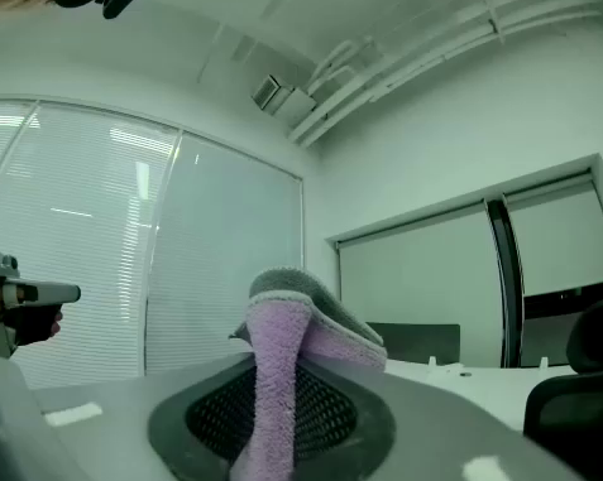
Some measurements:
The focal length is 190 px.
**I need to know: is the spot at 400,124 over 2.6 meters from the camera?**
No.

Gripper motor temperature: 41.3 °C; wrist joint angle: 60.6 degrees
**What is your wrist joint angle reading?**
My wrist joint angle is 60.6 degrees.

**Which is nearer to the camera, would you say: the spot at 335,164 or the purple-and-grey fluffy cloth located at 281,321?**
The purple-and-grey fluffy cloth located at 281,321 is nearer.

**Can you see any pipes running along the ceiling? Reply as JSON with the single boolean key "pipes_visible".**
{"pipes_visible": true}

**Find the distance between the spot at 374,249 and the camera.**
That's 1.72 meters.

**Give an estimate of the distance between the spot at 240,136 and the purple-and-grey fluffy cloth located at 281,321.**
1.86 meters

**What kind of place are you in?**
You are indoors, in an office-like room with pale walls and large glass panels.

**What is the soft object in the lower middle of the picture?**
It is a fluffy cloth that is purple on one side and grey on the other.

